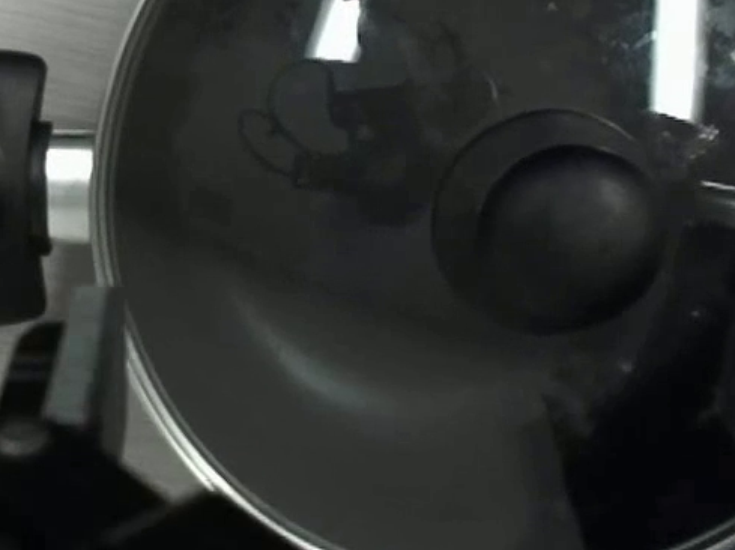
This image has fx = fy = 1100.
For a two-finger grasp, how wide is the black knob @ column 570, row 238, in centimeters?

About 4.4 cm, judging by the image.

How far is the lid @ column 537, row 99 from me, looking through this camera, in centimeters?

29.9 cm from the camera.

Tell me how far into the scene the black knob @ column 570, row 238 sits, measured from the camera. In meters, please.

0.271 m, roughly.

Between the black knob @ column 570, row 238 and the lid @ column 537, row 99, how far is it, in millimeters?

My estimate is 46 mm.

